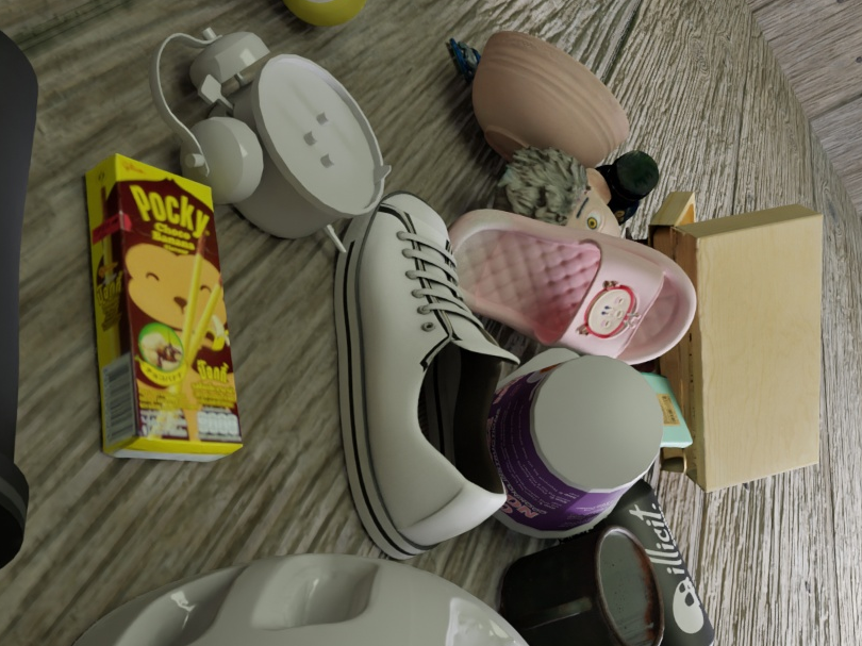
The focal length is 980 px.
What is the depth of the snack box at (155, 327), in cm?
48.4
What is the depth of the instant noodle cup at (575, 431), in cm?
63.8
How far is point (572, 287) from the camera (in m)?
0.73
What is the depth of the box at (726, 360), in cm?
91.3
